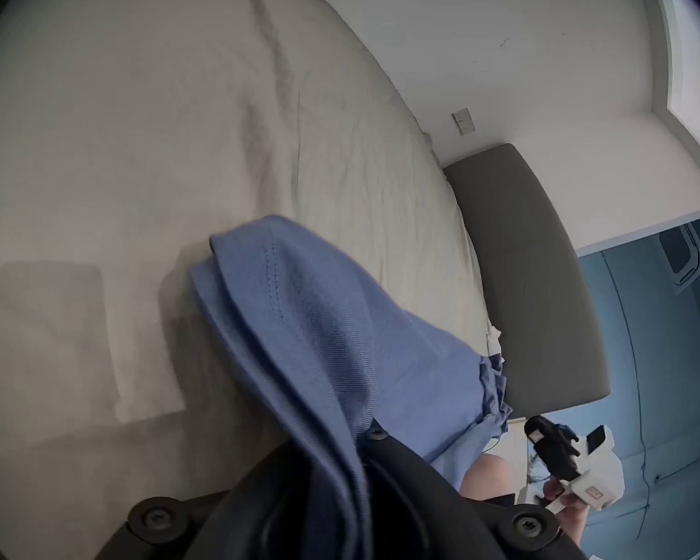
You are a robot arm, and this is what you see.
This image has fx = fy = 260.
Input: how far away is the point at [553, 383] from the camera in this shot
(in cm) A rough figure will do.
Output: The depth is 76 centimetres.
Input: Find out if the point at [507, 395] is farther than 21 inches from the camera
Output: yes
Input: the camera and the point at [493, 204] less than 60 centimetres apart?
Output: no
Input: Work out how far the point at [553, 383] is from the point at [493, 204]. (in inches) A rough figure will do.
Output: Roughly 37 inches in a straight line.
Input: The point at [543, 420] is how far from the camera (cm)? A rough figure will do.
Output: Its depth is about 27 centimetres.
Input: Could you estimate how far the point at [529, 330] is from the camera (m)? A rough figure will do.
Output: Maybe 0.90 metres.
